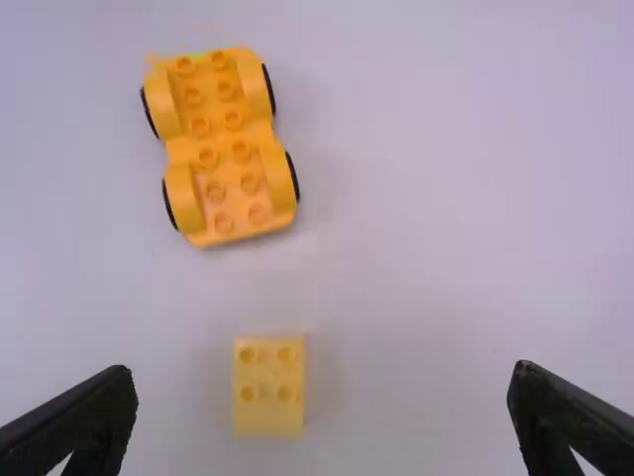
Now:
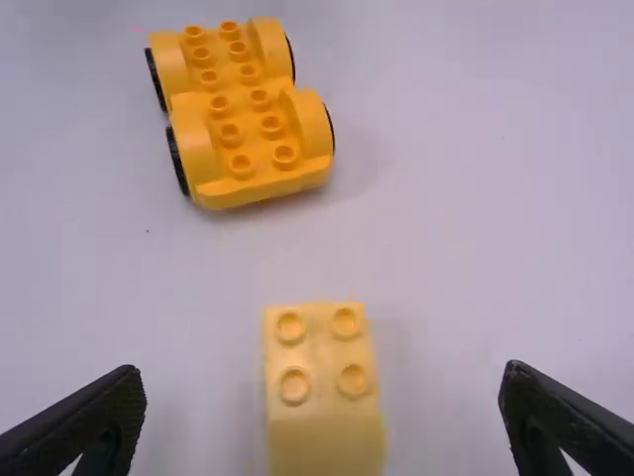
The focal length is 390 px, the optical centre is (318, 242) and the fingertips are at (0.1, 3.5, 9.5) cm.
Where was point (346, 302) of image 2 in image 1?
[287, 344]
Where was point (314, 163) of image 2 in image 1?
[280, 219]
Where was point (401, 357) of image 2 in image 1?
[331, 362]
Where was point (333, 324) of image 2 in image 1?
[277, 357]
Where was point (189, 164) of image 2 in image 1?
[179, 218]
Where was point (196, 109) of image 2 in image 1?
[185, 169]
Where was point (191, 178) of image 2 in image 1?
[181, 227]
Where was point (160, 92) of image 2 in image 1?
[155, 130]
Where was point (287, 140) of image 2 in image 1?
[260, 196]
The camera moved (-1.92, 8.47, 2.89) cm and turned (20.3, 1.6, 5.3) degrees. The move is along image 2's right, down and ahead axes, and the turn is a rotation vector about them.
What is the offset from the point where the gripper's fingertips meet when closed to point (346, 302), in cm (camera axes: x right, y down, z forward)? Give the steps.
In image 1: (287, 344)
Lens distortion: small
With the camera's turn undone = (287, 344) rotated by (-20.3, -1.6, -5.3) degrees = (288, 519)
Parallax in y = 519 − 302 = 217 px
Pixels from centre = 519 − 242 = 277 px
Depth = (focal length × move down − pixels from centre × move ahead) ÷ parallax = (390 × 8.47 − 277 × 2.89) ÷ 217 = (3303.3 − 800.53) ÷ 217 = 2502.77 ÷ 217 = 11.5 cm
Right of the camera = (x − centre x) × depth ÷ focal length = (346 − 318) × 11.5 ÷ 390 = 0.8 cm
Down from the camera = (y − centre y) × depth ÷ focal length = (302 − 242) × 11.5 ÷ 390 = 1.8 cm
Offset = (right, down, depth) − fingertips = (0.8, 1.8, 11.5) − (0.1, 3.5, 9.5) = (0.7, -1.7, 2.0) cm
Between the fingers? no
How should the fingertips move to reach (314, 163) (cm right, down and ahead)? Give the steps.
In image 1: (280, 219)
Lens distortion: small
With the camera's turn undone = (280, 219) rotated by (-20.3, -1.6, -5.3) degrees = (271, 365)
Parallax in y = 365 − 163 = 202 px
Pixels from centre = 365 − 242 = 123 px
Depth = (focal length × move down − pixels from centre × move ahead) ÷ parallax = (390 × 8.47 − 123 × 2.89) ÷ 202 = (3303.3 − 355.47) ÷ 202 = 2947.83 ÷ 202 = 14.6 cm
Right of the camera = (x − centre x) × depth ÷ focal length = (314 − 318) × 14.6 ÷ 390 = -0.1 cm
Down from the camera = (y − centre y) × depth ÷ focal length = (163 − 242) × 14.6 ÷ 390 = -3.0 cm
Offset = (right, down, depth) − fingertips = (-0.1, -3.0, 14.6) − (0.1, 3.5, 9.5) = (-0.2, -6.5, 5.1) cm
Between the fingers? no
